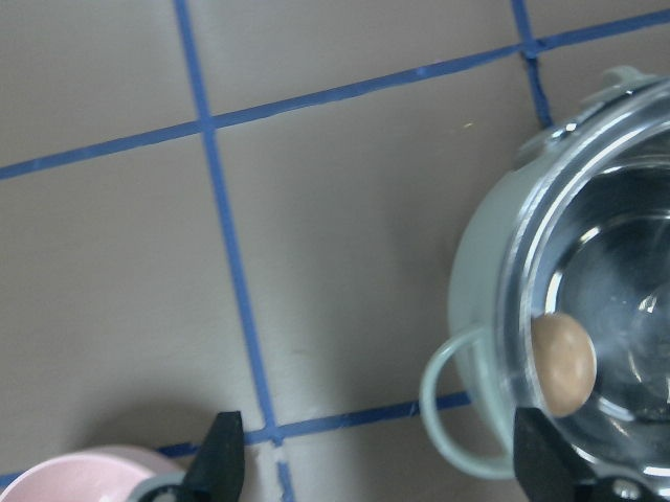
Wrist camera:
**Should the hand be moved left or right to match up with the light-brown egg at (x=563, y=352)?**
right

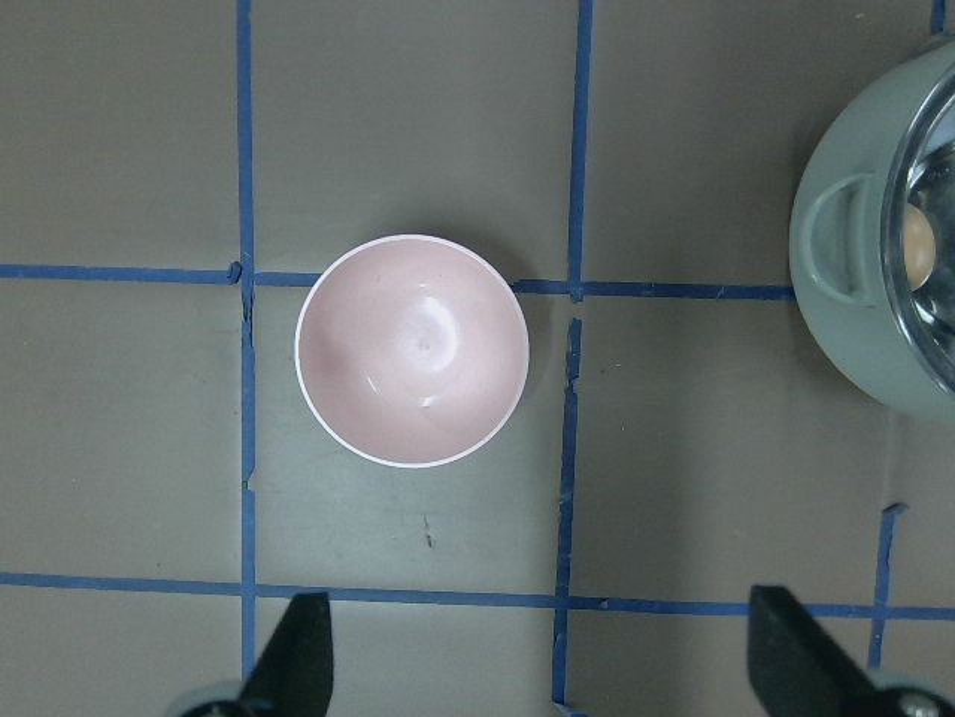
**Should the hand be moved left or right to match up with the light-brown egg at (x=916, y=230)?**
right

